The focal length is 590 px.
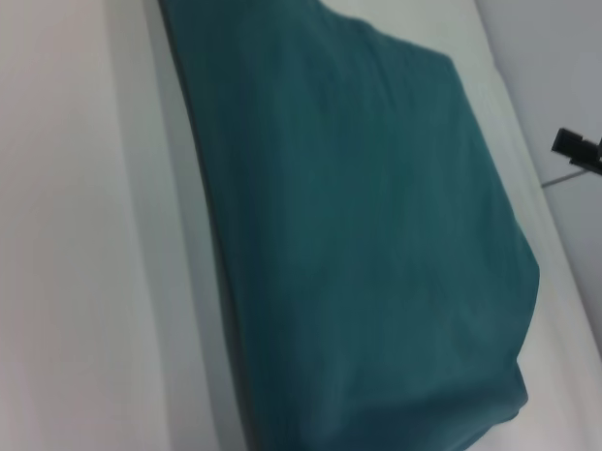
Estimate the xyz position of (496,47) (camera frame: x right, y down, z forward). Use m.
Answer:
(0.285, -0.259, 0.871)

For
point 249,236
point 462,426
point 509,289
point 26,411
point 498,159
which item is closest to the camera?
point 26,411

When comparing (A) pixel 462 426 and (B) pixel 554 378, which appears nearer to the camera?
(A) pixel 462 426

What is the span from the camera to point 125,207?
0.636ft

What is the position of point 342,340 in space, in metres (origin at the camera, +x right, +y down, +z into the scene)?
(0.016, 0.043, 0.221)

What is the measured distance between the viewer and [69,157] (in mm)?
182

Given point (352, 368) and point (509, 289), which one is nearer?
point (352, 368)

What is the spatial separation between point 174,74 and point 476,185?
200 millimetres

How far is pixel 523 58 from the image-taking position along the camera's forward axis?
0.852 meters

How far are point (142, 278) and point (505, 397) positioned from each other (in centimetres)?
25.1

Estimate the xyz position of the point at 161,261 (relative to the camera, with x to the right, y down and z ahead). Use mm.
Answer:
(-47, 12, 199)

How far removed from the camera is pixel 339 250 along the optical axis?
23.5 cm

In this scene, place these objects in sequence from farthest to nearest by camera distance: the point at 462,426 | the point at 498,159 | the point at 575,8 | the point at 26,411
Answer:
the point at 575,8, the point at 498,159, the point at 462,426, the point at 26,411

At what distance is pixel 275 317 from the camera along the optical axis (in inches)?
8.11

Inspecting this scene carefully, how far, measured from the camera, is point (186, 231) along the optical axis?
0.701 ft

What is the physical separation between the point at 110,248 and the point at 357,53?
16.1 cm

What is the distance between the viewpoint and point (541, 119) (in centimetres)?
83.6

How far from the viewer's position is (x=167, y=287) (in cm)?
19.7

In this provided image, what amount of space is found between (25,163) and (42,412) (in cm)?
7.0

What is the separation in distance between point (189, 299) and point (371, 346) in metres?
0.078

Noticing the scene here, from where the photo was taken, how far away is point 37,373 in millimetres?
151

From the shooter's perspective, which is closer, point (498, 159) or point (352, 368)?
point (352, 368)

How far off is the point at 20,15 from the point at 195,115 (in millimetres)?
70
